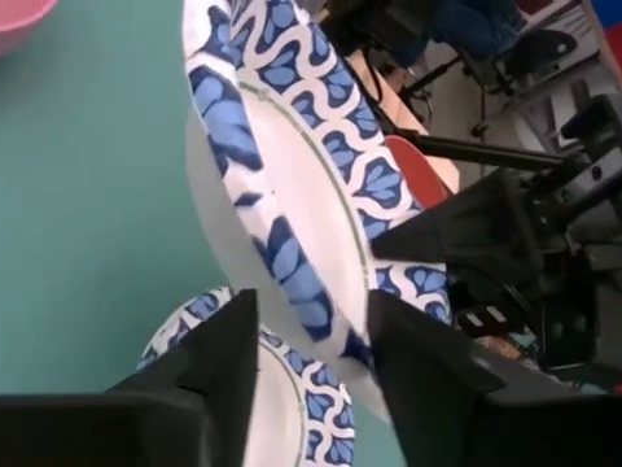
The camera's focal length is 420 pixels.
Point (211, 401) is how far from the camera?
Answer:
about 2.3 inches
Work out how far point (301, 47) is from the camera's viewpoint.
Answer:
about 7.7 inches
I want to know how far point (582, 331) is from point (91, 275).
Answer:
about 11.6 inches
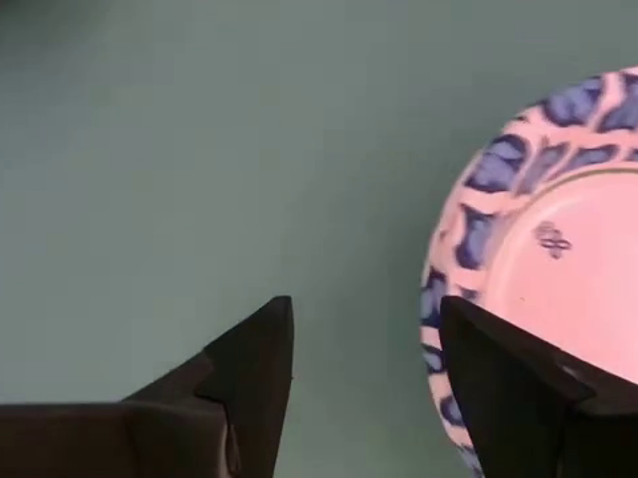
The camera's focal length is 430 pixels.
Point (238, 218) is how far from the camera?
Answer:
about 7.9 inches
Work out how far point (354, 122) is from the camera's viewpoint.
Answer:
about 8.0 inches
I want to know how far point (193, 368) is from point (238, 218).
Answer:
about 5.3 inches
